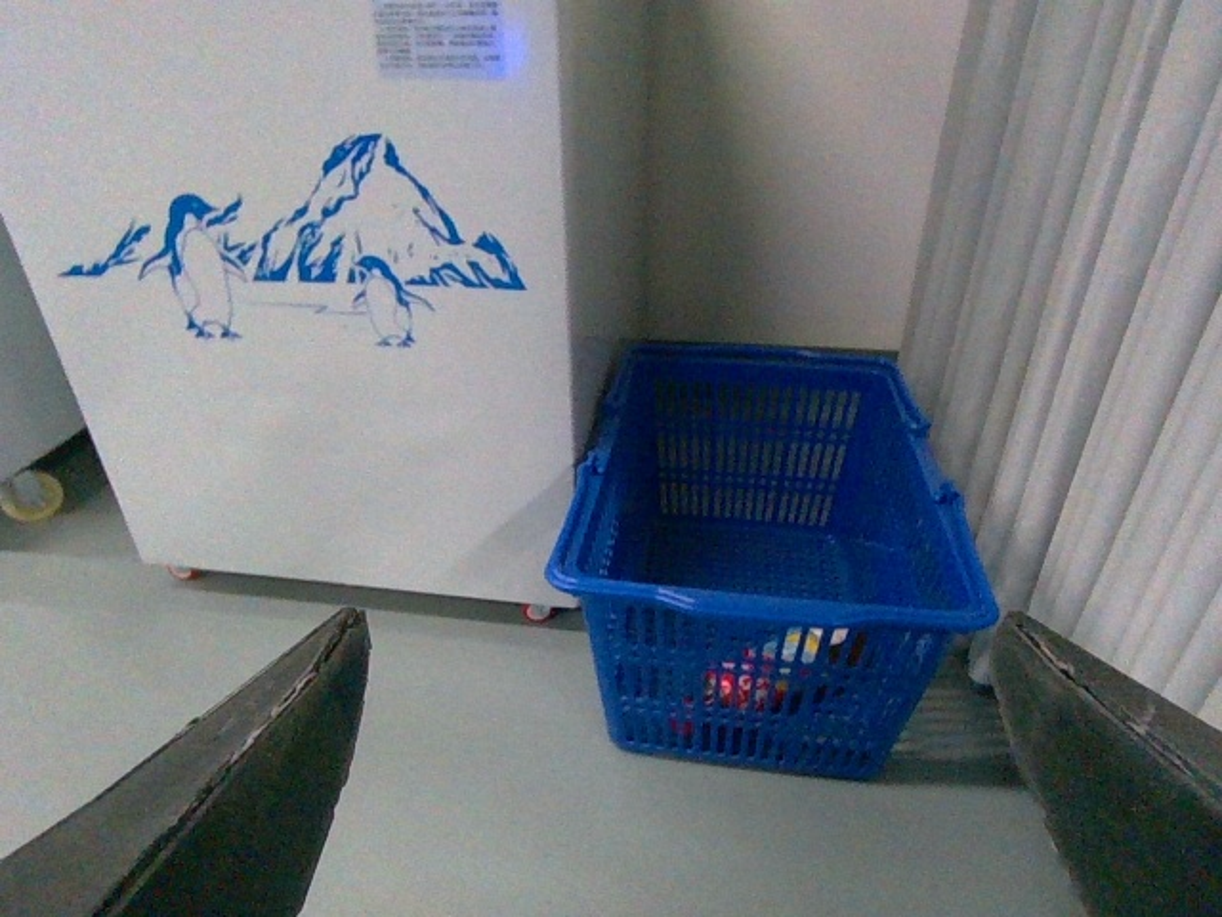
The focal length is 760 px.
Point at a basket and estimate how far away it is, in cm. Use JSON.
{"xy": [804, 558], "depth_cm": 96.0}
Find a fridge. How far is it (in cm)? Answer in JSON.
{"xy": [329, 237], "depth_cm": 63.3}
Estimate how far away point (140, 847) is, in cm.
6.3
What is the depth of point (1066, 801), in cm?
8.8
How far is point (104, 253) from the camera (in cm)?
66.5
